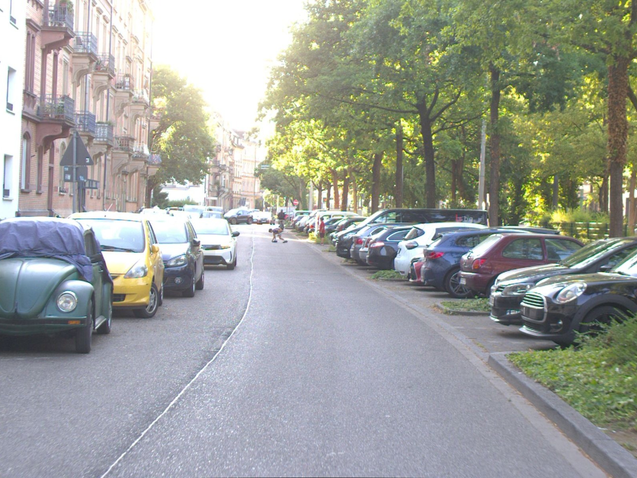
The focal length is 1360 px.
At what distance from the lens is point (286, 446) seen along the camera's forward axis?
30.6ft

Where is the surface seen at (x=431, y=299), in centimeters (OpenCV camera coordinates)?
(232, 123, 2795)

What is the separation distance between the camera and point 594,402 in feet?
35.1

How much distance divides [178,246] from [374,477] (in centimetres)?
1713

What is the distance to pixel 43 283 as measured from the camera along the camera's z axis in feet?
48.3

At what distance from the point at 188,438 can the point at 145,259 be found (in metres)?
10.6

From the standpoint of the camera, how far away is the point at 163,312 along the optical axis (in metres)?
20.0

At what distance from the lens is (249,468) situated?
8423 millimetres

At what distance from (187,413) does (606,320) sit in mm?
6657

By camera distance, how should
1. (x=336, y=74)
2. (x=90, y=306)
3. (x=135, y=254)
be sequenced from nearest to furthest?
1. (x=90, y=306)
2. (x=135, y=254)
3. (x=336, y=74)

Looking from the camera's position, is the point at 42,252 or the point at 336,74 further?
the point at 336,74

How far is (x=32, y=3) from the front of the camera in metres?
48.0

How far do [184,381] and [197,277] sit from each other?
1161 cm

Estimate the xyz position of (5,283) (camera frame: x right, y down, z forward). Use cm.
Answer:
(-339, 48, 1474)

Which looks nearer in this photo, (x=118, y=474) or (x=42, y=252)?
(x=118, y=474)

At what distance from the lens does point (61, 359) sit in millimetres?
14673

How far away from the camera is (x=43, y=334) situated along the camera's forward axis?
14.5 m

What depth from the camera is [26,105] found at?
47.8 meters

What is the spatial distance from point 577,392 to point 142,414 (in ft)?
11.9

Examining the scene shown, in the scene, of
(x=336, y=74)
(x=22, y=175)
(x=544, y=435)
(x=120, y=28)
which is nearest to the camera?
(x=544, y=435)

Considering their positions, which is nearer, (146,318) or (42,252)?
(42,252)

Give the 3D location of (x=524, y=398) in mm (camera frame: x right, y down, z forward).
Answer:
(1822, 1402, 12069)

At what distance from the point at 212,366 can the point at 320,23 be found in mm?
36176
